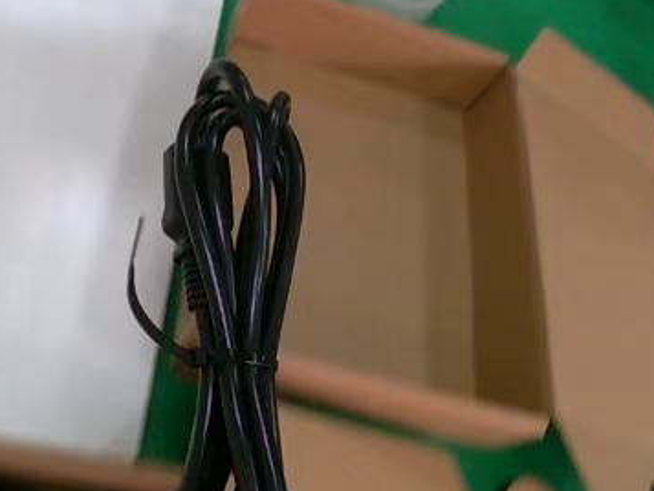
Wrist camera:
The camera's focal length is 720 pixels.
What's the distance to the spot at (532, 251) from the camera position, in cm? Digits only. 41.9
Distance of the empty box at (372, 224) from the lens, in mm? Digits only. 442
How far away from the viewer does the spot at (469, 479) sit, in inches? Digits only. 15.2
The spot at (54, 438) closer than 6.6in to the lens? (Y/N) N
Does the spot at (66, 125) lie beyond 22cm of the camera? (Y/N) Y
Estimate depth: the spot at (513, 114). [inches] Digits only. 18.5
